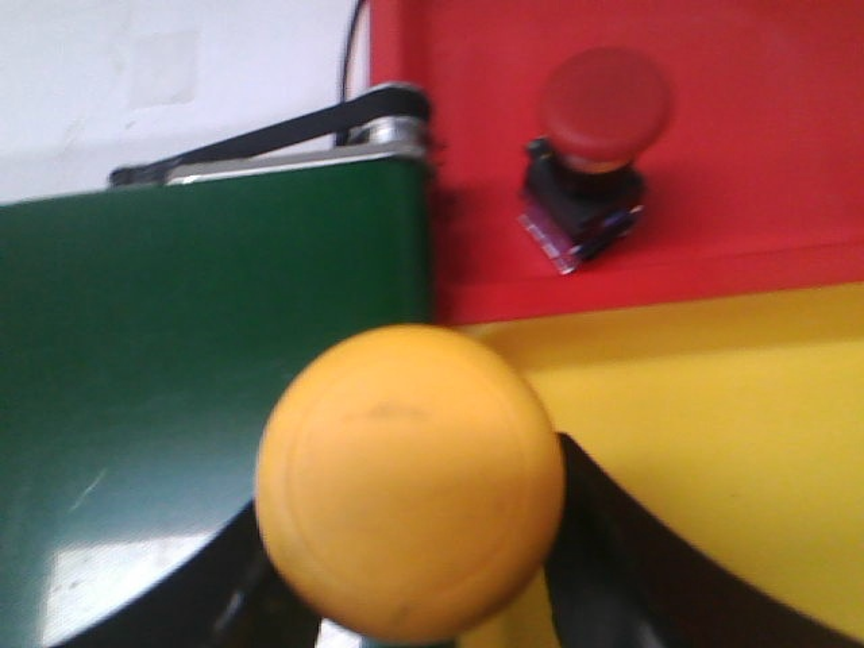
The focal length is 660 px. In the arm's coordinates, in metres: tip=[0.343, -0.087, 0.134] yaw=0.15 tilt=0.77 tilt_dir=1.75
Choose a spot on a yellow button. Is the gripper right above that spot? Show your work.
Yellow button: at (409, 498)
Going straight down, the gripper lands at: (445, 491)
Gap right in the picture ~ -0.003 m
Gap up in the picture ~ -0.007 m
Picture right, in the arm's axes = (cos(yaw), sin(yaw)) = (cos(0.15), sin(0.15)) = (0.989, 0.149)
Picture up, in the arm's axes = (-sin(yaw), cos(yaw)) = (-0.149, 0.989)
Move = gap right * picture right + gap up * picture up = -0.003 * (0.989, 0.149) + (-0.007) * (-0.149, 0.989) = (-0.002, -0.007) m
Target = tip + move = (0.343, -0.087) + (-0.002, -0.007) = (0.341, -0.094) m
Length of the move = sqrt((-0.002)**2 + (-0.007)**2) = 0.007 m
Lined up (within 0.02 m)? 0.007 < 0.02, so yes
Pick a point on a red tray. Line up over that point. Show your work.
Red tray: at (753, 205)
Going straight down, the gripper lands at: (445, 491)
Gap right in the picture ~ 0.122 m
Gap up in the picture ~ 0.123 m
Picture right, in the arm's axes = (cos(yaw), sin(yaw)) = (cos(0.15), sin(0.15)) = (0.989, 0.149)
Picture up, in the arm's axes = (-sin(yaw), cos(yaw)) = (-0.149, 0.989)
Move = gap right * picture right + gap up * picture up = 0.122 * (0.989, 0.149) + 0.123 * (-0.149, 0.989) = (0.102, 0.140) m
Target = tip + move = (0.343, -0.087) + (0.102, 0.140) = (0.445, 0.053) m
Length of the move = sqrt(0.102**2 + 0.140**2) = 0.173 m
Lined up before the move (within 0.02 m)? 0.173 >= 0.02, so no
